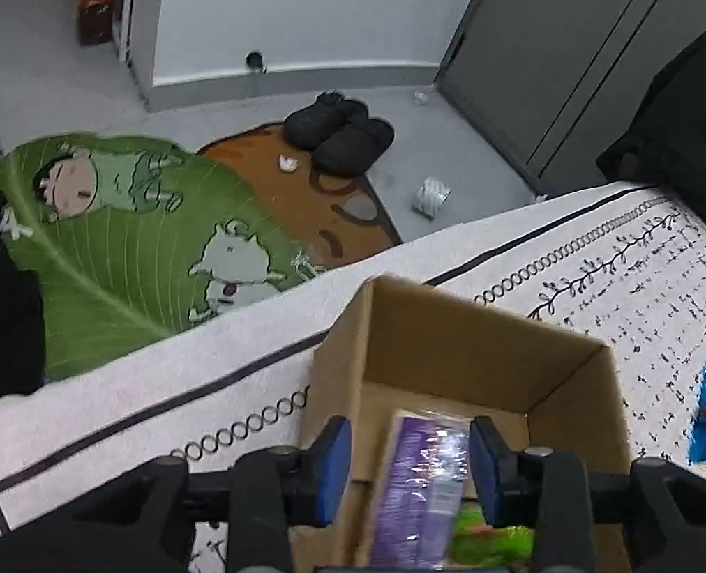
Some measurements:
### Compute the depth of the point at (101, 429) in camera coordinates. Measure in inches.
Roughly 10.3 inches

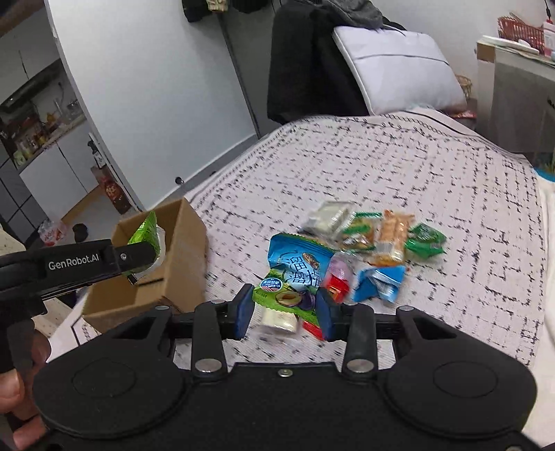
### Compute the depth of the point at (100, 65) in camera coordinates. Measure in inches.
Roughly 33.4 inches

